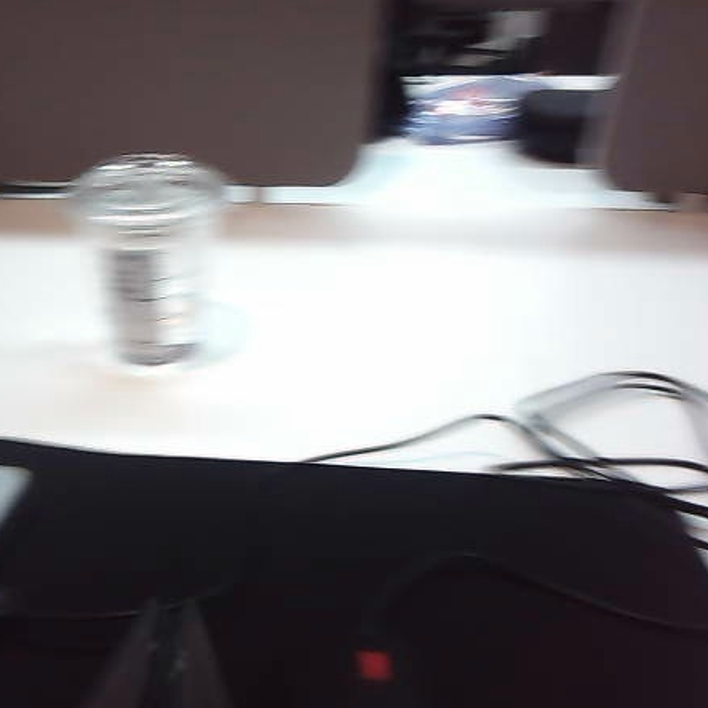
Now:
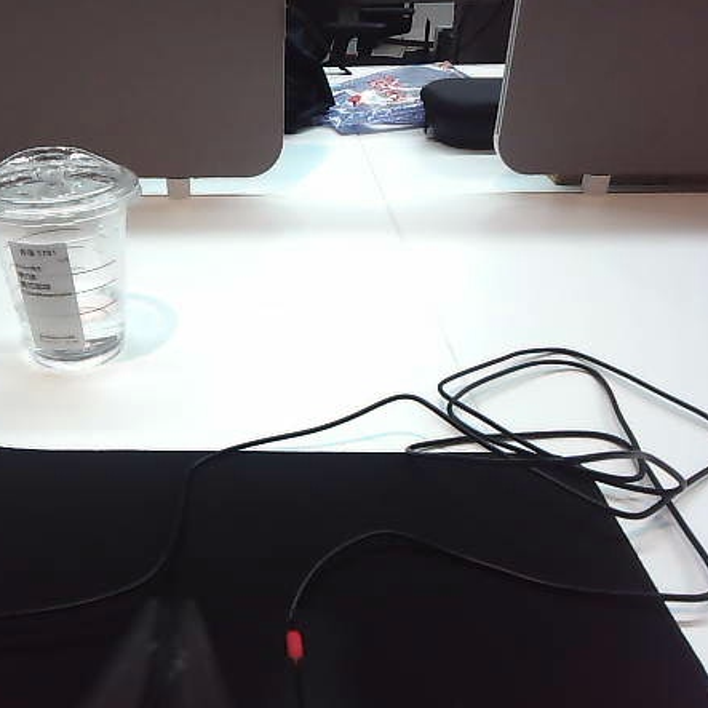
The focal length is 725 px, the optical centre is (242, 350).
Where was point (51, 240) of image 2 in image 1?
[142, 246]
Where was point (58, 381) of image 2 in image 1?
[139, 384]
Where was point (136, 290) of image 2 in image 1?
[214, 296]
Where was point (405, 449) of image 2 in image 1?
[487, 470]
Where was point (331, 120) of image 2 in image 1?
[408, 130]
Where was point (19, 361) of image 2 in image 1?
[103, 364]
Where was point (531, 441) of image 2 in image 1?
[620, 468]
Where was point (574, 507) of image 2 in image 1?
[664, 539]
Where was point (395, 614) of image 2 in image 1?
[475, 639]
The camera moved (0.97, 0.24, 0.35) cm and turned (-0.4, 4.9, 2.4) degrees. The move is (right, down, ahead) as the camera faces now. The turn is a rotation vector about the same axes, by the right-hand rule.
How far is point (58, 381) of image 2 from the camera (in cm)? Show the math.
Match in image 1: (139, 384)
Lens distortion: small
With the camera's turn undone = (139, 384) rotated by (0.4, -4.9, -2.4) degrees = (76, 385)
Shift in x = 76 - 58 = 18 px
Pixels from centre = 76 - 242 = -166 px
Depth = (focal length × move right - pixels from centre × move ahead) / shift = (725 × 0.97 - (-166) × 0.35) / 18 = (703.25 - (-58.1)) / 18 = 761.35 / 18 = 42.3 cm
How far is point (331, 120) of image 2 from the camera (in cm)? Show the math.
Match in image 1: (408, 130)
Lens distortion: small
With the camera's turn undone = (408, 130) rotated by (0.4, -4.9, -2.4) degrees = (335, 122)
Shift in x = 335 - 331 = 4 px, too small to triangulate
Depth by eye ≈ 95.9 cm
